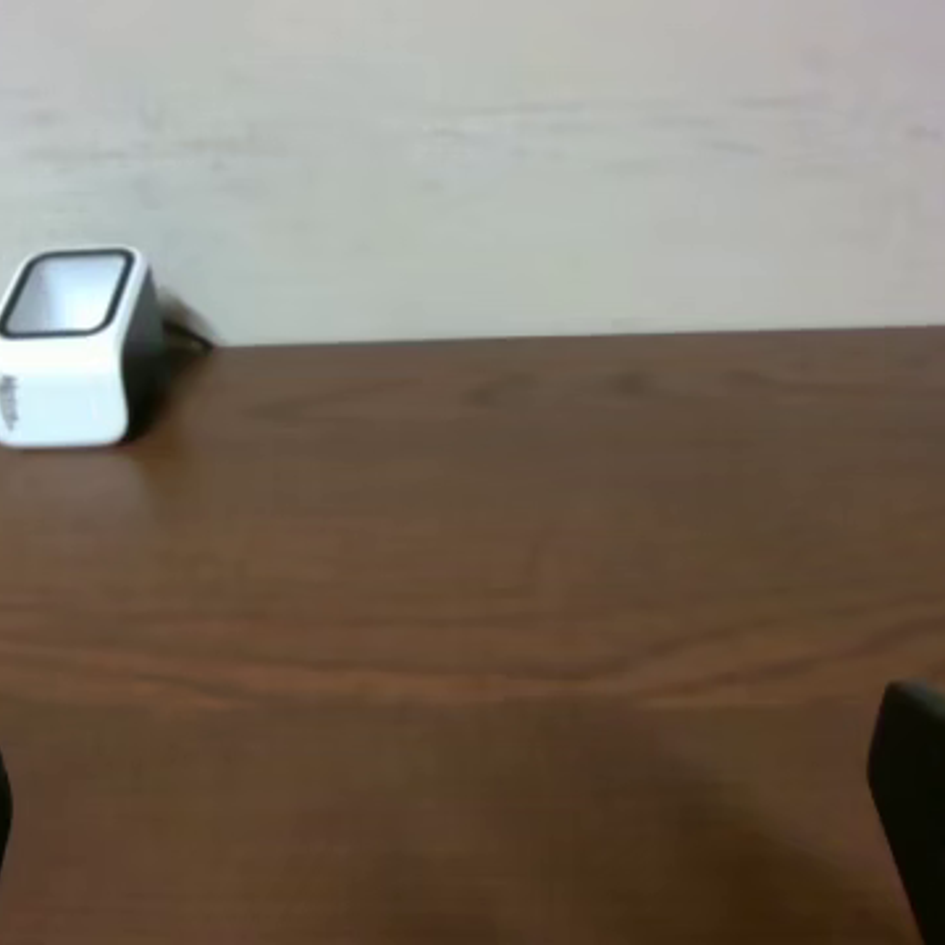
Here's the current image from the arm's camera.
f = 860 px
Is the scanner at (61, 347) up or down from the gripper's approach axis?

In the tool frame, the vertical direction toward the scanner at (61, 347) is down.

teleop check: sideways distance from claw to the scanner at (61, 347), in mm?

Seen from the wrist camera, the scanner at (61, 347) is offset from the fingertips by 200 mm left.

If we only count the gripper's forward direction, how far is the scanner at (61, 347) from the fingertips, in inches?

Depth-wise, along the approach, the scanner at (61, 347) lies in front of the fingers by 15.2 in.

